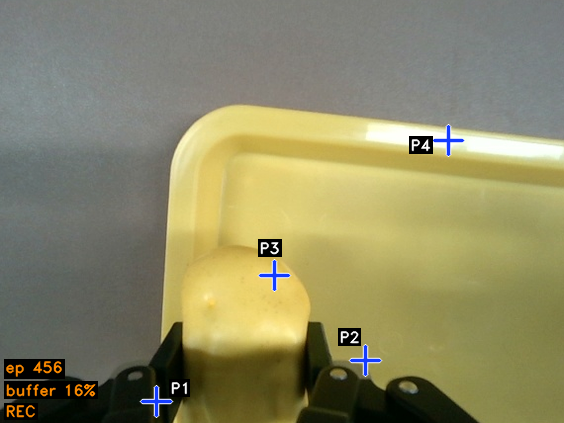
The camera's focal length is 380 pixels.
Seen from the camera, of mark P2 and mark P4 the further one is mark P2.
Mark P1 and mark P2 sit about 171 millimeters from each other.
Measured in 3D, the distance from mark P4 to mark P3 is 130 millimeters.
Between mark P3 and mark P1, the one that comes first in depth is mark P1.
